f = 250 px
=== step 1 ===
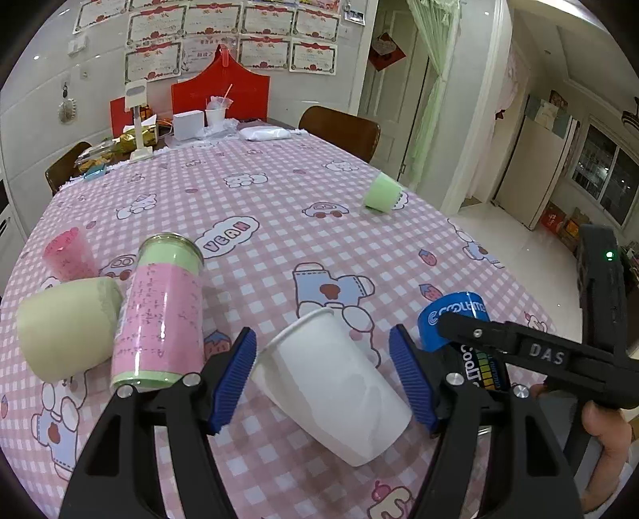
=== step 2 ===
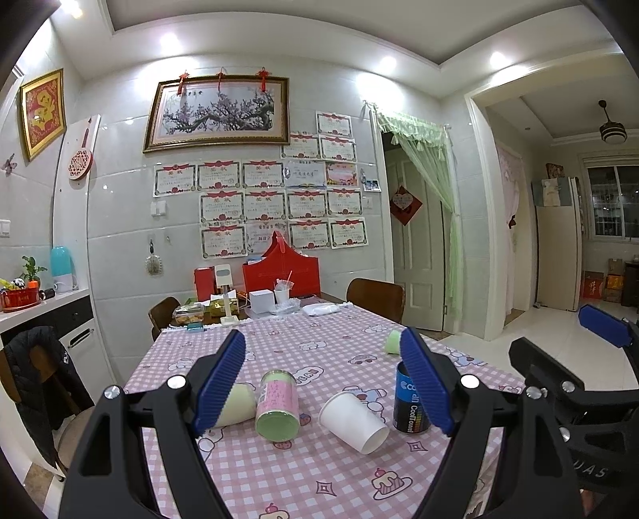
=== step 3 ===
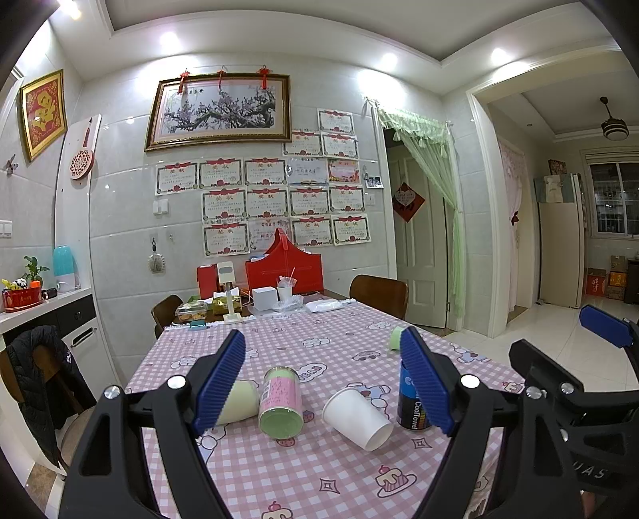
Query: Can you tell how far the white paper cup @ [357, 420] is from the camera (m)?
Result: 0.282 metres
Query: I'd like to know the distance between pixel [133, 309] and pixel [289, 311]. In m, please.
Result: 1.046 metres
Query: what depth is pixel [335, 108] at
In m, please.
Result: 1.557 metres
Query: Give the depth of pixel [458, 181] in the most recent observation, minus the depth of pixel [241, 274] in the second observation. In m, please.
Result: 0.598 metres
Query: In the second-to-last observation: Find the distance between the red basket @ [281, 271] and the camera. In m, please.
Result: 1.302 metres
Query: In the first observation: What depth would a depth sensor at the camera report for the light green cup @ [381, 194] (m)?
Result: 0.348 metres
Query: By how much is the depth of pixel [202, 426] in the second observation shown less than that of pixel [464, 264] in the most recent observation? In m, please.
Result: 2.059 metres
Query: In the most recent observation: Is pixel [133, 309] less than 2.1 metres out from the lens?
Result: yes
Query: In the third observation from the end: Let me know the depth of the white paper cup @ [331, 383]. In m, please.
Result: 0.120 metres
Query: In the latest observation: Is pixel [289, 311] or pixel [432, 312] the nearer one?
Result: pixel [289, 311]
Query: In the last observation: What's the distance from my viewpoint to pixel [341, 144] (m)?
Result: 1.595 metres
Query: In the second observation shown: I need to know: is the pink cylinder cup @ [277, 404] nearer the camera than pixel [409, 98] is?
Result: yes
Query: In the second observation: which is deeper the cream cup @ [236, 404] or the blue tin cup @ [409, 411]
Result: the cream cup
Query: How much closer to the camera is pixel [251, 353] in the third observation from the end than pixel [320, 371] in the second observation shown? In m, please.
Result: 0.425 metres
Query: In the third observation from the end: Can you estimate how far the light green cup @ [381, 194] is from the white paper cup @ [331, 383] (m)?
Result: 0.297 metres
